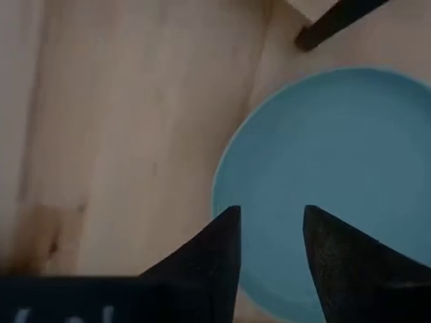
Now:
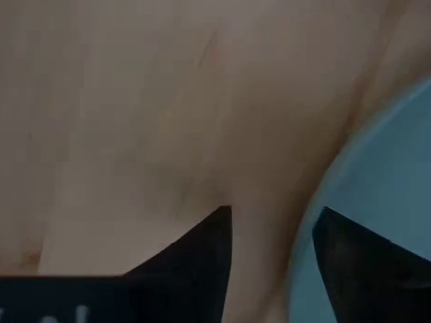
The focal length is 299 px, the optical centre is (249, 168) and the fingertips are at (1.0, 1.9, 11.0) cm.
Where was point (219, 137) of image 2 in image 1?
[168, 141]
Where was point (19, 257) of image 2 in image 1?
[76, 206]
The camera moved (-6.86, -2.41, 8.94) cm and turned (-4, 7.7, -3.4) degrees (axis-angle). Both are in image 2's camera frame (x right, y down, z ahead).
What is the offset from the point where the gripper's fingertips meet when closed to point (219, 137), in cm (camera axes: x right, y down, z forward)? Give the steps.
Same point in image 1: (168, 141)
Lens distortion: small
Without the rotation = (168, 141) rotated by (4, -7.7, 3.4) degrees = (124, 112)
Disparity in x = 124 - 219 = -95 px
Pixels from centre = 124 - 249 = -125 px
Depth = (focal length * move right - pixels from centre * move ahead) / disparity = (299 * (-6.86) - (-125) * 8.94) / (-95) = (-2051.14 - (-1117.5)) / (-95) = -933.64 / (-95) = 9.8 cm
Right of the camera = (x - centre x) * depth / focal length = (219 - 249) * 9.8 / 299 = -1.0 cm
Down from the camera = (y - centre y) * depth / focal length = (137 - 168) * 9.8 / 299 = -1.0 cm
From the fingertips = (right, down, depth) - fingertips = (-1.0, -1.0, 9.8) - (1.0, 1.9, 11.0) = (-2.0, -2.9, -1.2) cm
Would the fingertips close on that exact spot? no
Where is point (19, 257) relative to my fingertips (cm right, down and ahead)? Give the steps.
Same point in image 1: (76, 206)
Lens distortion: small
Without the rotation = (76, 206) rotated by (4, -7.7, 3.4) degrees = (17, 175)
Disparity in y = 175 - 257 = -82 px
Pixels from centre = 175 - 168 = 7 px
Depth = (focal length * move down - pixels from centre * move ahead) / disparity = (299 * (-2.41) - 7 * 8.94) / (-82) = (-720.59 - 62.58) / (-82) = -783.17 / (-82) = 9.6 cm
Right of the camera = (x - centre x) * depth / focal length = (19 - 249) * 9.6 / 299 = -7.4 cm
Down from the camera = (y - centre y) * depth / focal length = (257 - 168) * 9.6 / 299 = 2.9 cm
From the fingertips = (right, down, depth) - fingertips = (-7.4, 2.9, 9.6) - (1.0, 1.9, 11.0) = (-8.4, 1.0, -1.4) cm
Would the fingertips close on that exact spot? no
